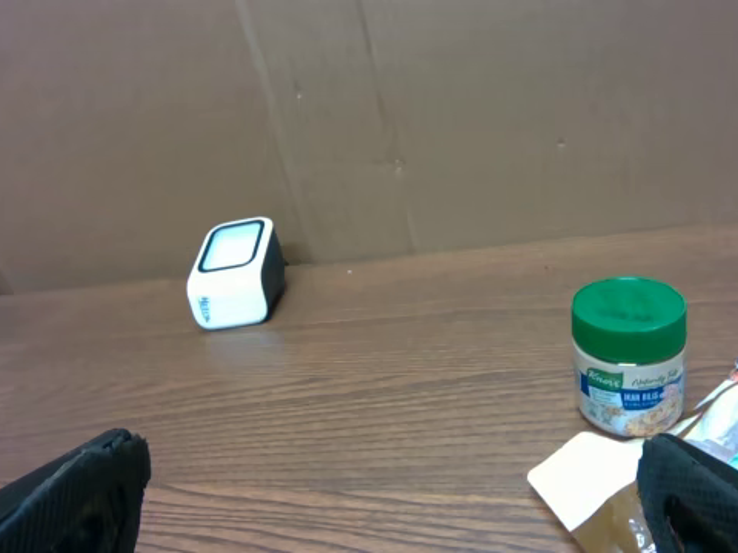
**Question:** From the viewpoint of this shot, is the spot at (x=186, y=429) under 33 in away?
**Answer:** yes

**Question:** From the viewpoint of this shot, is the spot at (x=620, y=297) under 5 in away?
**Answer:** no

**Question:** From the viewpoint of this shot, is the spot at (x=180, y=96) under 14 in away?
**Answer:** no

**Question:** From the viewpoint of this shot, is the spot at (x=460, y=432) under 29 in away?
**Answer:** yes

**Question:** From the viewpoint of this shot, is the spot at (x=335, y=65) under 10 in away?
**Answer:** no

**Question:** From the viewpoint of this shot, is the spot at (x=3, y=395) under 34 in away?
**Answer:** yes

